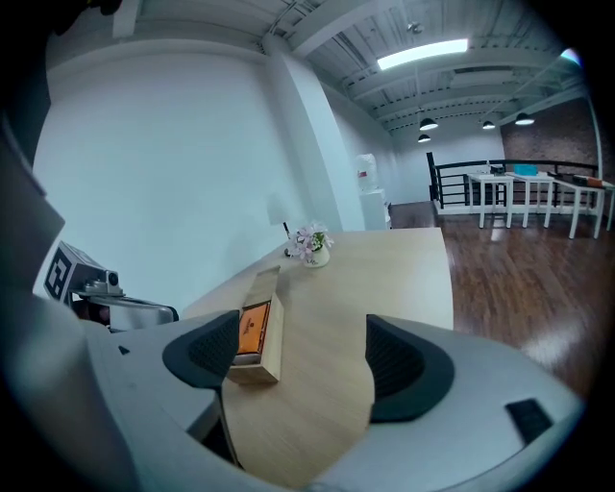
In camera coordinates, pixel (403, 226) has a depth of 2.521 metres.
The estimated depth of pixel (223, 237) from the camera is 0.820 metres.
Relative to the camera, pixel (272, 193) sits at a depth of 0.736 metres.
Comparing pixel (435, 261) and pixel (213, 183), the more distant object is pixel (213, 183).
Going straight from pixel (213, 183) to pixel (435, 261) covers 1.148 metres.
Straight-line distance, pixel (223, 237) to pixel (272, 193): 0.407 metres.
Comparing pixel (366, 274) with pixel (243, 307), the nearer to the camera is pixel (243, 307).
